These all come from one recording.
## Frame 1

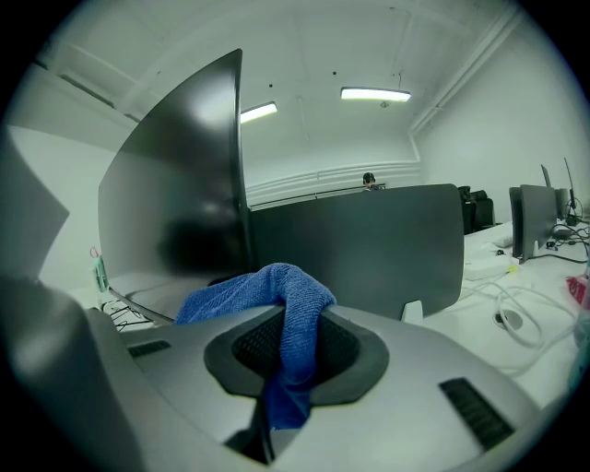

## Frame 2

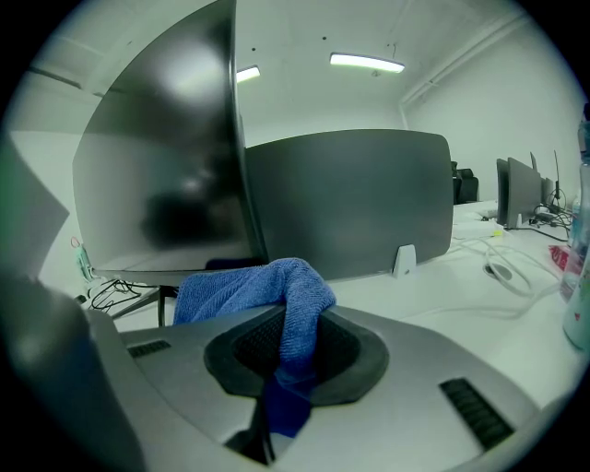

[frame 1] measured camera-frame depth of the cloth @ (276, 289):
10.0 cm.
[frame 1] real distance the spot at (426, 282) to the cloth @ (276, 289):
25.0 cm.
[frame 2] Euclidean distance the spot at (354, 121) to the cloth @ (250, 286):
343.2 cm.
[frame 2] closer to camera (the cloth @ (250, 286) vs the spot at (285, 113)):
The cloth @ (250, 286).
